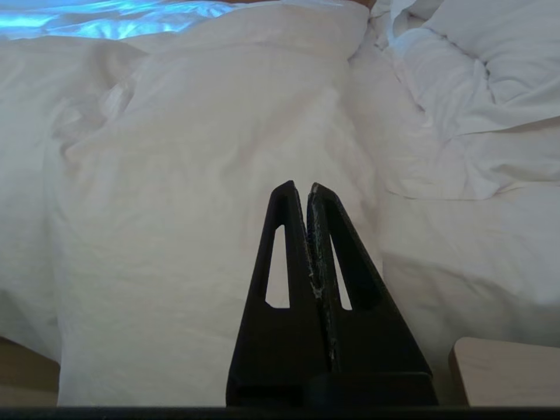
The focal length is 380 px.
Query: Point to any duvet, then give the depth in inches.
Result: 207,174, 13.8 inches
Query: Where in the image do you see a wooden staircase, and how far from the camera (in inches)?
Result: not in the image
